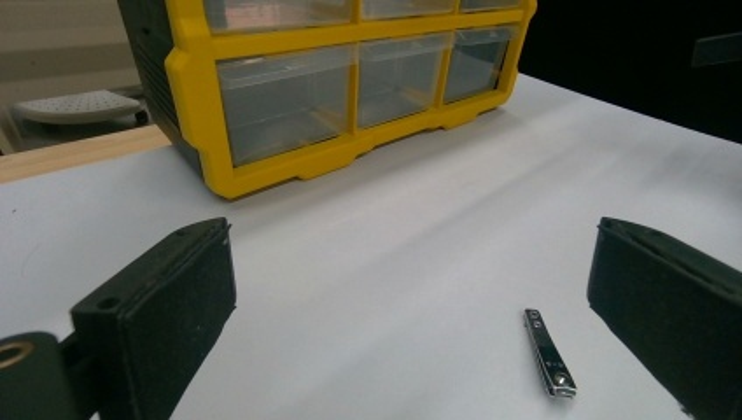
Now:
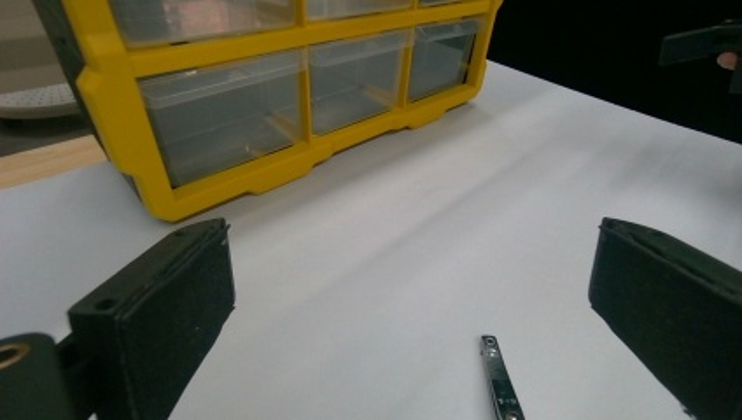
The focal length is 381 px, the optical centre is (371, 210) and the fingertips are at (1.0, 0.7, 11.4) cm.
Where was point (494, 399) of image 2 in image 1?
[541, 363]
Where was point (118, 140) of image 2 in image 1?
[194, 114]
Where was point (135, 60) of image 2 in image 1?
[217, 44]
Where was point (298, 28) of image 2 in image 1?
[353, 25]
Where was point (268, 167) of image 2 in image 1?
[317, 154]
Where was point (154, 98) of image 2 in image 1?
[228, 80]
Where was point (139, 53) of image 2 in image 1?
[220, 38]
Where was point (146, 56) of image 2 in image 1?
[225, 41]
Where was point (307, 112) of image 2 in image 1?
[353, 106]
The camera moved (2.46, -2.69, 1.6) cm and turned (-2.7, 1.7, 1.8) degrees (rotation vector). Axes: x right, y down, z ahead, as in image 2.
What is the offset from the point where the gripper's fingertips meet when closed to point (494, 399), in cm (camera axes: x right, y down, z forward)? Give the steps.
In image 1: (541, 363)
Lens distortion: small
Without the rotation = (541, 363) rotated by (2.7, -1.7, -1.8) degrees = (529, 336)
Parallax in y = 336 - 399 = -63 px
Pixels from centre = 336 - 210 = 126 px
Depth = (focal length * move down - pixels from centre * move ahead) / parallax = (381 * (-2.69) - 126 * 1.6) / (-63) = (-1024.89 - 201.6) / (-63) = -1226.49 / (-63) = 19.5 cm
Right of the camera = (x - centre x) * depth / focal length = (494 - 371) * 19.5 / 381 = 6.3 cm
Down from the camera = (y - centre y) * depth / focal length = (399 - 210) * 19.5 / 381 = 9.7 cm
Offset = (right, down, depth) - fingertips = (6.3, 9.7, 19.5) - (1.0, 0.7, 11.4) = (5.3, 9.0, 8.1) cm
If I closed now, would that point be between the fingertips? no
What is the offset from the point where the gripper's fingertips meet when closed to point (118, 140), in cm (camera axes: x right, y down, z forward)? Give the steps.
In image 1: (194, 114)
Lens distortion: small
Without the rotation = (194, 114) rotated by (2.7, -1.7, -1.8) degrees = (174, 99)
Parallax in x = 174 - 118 = 56 px
Pixels from centre = 174 - 371 = -197 px
Depth = (focal length * move right - pixels from centre * move ahead) / parallax = (381 * 2.46 - (-197) * 1.6) / 56 = (937.26 - (-315.2)) / 56 = 1252.46 / 56 = 22.4 cm
Right of the camera ~ -15.1 cm
Down from the camera ~ -4.1 cm
Offset = (right, down, depth) - fingertips = (-15.1, -4.1, 22.4) - (1.0, 0.7, 11.4) = (-16.1, -4.8, 11.0) cm
If I closed now, would that point be between the fingertips? no
